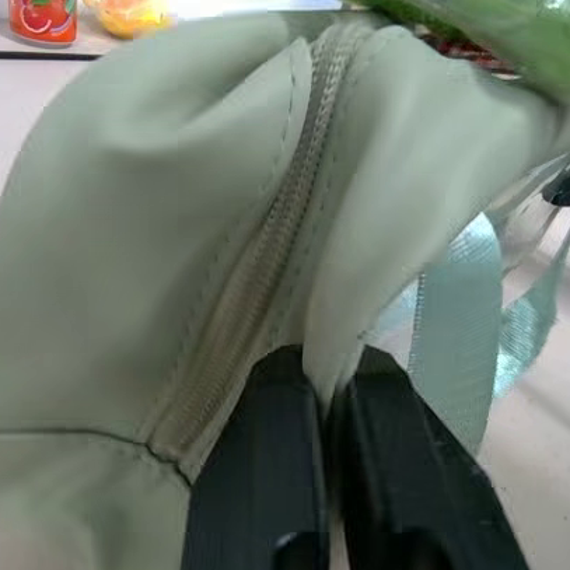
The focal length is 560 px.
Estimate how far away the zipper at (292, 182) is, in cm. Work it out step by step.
Physical span ~ 8.9 cm
Endpoints: (179, 459), (358, 23)
Span in pixels = sqrt((358 - 179)**2 + (459 - 23)**2) = 471 px
Distance = focal length * physical span / span in pixels = 560 * 8.9 / 471 = 10.6 cm
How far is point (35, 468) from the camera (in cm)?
12.9
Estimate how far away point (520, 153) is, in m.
0.089
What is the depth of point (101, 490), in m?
0.126
